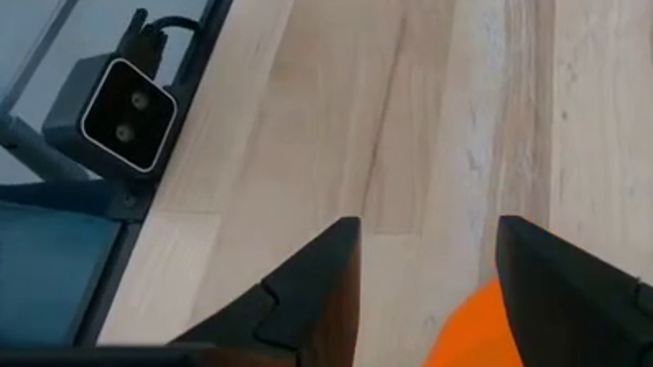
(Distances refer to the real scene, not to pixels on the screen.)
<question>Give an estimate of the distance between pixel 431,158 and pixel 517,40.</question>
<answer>Somewhere around 67 mm.</answer>
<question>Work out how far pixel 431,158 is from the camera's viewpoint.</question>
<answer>Somewhere near 218 mm.</answer>
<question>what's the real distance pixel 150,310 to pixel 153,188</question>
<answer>My estimate is 62 mm.</answer>
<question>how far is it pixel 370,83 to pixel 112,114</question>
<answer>Around 118 mm, point to point.</answer>
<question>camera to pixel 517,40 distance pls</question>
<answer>Somewhere near 226 mm.</answer>
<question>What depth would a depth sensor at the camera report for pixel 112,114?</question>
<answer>Somewhere near 249 mm.</answer>
